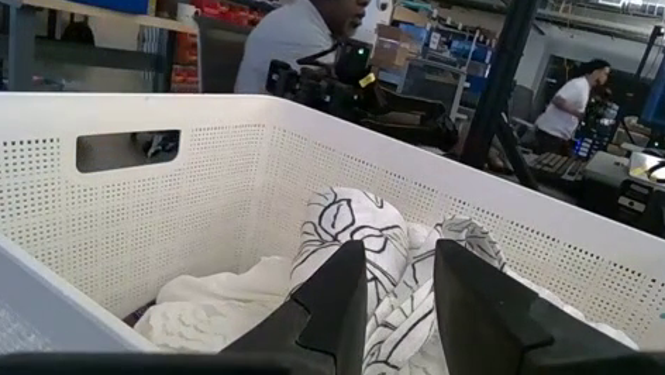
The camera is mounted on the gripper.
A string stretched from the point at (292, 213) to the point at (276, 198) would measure 0.9 in.
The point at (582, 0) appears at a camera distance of 182.6 in.
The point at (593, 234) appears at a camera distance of 11.9 in.
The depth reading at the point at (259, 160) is 17.1 in.
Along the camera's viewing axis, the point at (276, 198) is 17.1 in out.
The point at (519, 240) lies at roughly 12.8 in from the camera.
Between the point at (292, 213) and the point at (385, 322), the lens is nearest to the point at (385, 322).
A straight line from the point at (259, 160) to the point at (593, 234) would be 11.3 in long.
